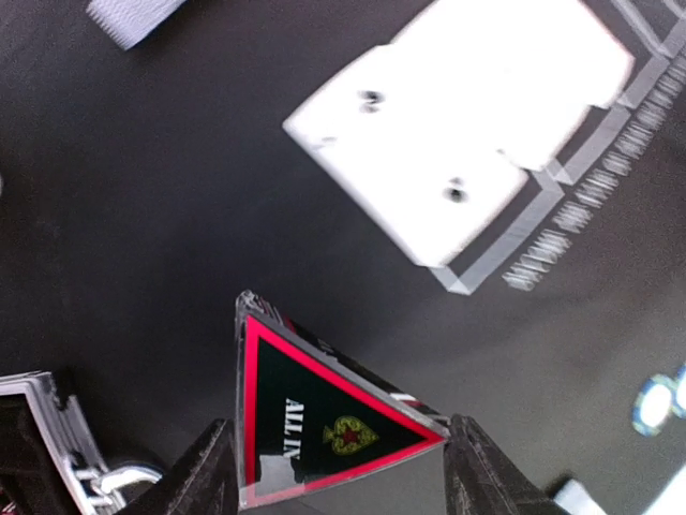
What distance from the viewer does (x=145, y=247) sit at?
0.474 ft

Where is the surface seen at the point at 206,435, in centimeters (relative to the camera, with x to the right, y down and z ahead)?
(-3.4, 4.6, 8.1)

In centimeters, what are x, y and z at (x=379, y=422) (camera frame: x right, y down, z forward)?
(1.0, 4.3, 8.6)

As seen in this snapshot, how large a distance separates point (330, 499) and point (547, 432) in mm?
115

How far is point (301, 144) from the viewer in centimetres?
14.8

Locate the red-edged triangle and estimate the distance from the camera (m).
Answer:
(311, 429), 0.085 m

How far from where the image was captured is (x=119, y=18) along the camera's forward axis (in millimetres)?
139

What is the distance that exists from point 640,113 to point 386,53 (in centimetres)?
15.9

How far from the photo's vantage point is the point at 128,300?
144 millimetres

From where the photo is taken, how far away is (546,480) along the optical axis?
15.4 centimetres

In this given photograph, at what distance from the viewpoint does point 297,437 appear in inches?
3.36

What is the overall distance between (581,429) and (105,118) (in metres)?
0.295

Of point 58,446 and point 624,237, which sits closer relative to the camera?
point 58,446

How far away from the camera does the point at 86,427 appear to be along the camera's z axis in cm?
13.8

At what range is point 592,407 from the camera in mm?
155

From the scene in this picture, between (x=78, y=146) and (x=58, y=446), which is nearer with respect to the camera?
(x=58, y=446)

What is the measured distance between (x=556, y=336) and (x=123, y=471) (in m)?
0.216
